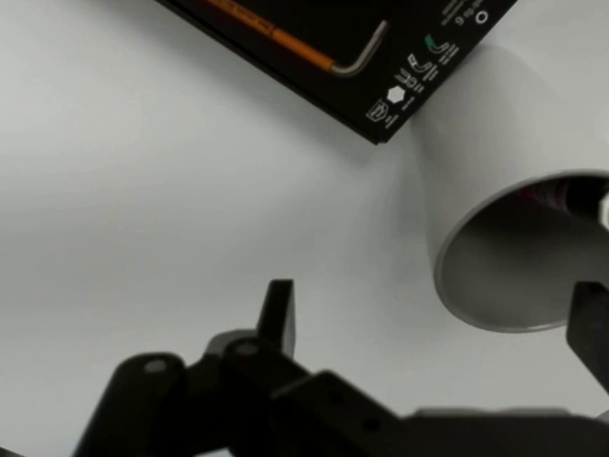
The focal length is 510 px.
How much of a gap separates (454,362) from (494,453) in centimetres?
37.9

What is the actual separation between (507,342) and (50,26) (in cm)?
38.9

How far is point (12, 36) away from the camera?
0.883ft

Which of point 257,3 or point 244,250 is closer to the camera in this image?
point 257,3

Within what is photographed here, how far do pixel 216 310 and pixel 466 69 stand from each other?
0.838 feet

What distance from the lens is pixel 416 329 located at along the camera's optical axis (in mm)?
413

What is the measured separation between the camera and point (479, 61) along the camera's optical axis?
0.24 metres

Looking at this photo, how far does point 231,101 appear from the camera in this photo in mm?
289

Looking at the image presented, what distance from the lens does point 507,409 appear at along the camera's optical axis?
0.49 meters

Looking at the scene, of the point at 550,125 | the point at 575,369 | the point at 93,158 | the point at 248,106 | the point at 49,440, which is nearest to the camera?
the point at 550,125

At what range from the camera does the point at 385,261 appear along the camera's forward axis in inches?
14.34

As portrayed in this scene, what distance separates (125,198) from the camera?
0.33m

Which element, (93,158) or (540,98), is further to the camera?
(93,158)

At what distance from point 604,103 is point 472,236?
0.13 metres

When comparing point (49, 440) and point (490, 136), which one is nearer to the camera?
point (490, 136)

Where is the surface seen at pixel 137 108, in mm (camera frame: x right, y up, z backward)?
(-92, 66, -293)

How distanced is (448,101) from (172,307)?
264 millimetres

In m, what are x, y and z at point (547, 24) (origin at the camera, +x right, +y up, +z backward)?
(0.124, 0.104, -0.256)

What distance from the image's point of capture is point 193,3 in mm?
220

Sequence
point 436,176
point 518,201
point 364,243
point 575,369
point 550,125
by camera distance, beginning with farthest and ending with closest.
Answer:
1. point 575,369
2. point 364,243
3. point 518,201
4. point 436,176
5. point 550,125

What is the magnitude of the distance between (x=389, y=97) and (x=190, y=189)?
14.4cm

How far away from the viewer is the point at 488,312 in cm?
20.9

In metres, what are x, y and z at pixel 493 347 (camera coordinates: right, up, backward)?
(0.162, -0.102, -0.427)
